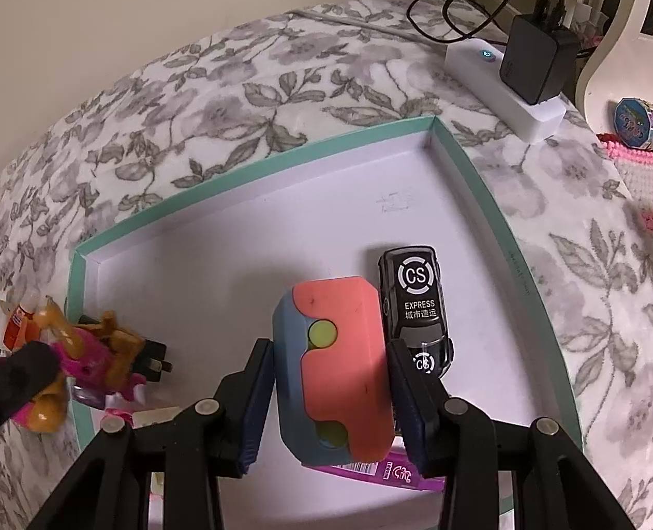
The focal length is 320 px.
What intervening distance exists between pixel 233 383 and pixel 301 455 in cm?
3.5

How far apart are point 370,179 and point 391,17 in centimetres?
25.6

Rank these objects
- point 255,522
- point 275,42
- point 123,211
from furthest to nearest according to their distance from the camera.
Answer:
point 275,42, point 123,211, point 255,522

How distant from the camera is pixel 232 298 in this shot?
187 mm

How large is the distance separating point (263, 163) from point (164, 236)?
0.304 feet

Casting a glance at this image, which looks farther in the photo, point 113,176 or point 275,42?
point 275,42

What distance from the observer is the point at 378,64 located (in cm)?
24.8

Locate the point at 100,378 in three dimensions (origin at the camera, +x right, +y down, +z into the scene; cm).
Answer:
(-10.5, 5.3, 11.3)

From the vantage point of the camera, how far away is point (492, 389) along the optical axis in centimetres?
14.5

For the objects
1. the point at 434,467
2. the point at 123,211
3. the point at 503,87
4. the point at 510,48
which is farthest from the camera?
the point at 123,211

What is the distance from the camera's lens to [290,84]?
0.253 meters

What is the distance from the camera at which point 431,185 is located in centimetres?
19.4

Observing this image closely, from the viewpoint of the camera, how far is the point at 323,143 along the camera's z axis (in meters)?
0.187

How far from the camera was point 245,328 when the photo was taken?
178 mm

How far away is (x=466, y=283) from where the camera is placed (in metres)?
0.168

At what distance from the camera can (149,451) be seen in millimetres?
61

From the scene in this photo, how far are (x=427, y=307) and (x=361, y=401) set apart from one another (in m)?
0.059

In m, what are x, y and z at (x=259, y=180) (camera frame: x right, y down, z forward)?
(-0.044, -0.055, 0.199)

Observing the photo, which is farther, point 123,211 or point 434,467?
point 123,211

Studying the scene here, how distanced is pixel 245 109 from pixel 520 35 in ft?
0.757

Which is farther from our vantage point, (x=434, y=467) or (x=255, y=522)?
(x=255, y=522)

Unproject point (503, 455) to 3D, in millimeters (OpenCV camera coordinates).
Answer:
(45, 49, 61)

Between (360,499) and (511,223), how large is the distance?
0.617ft
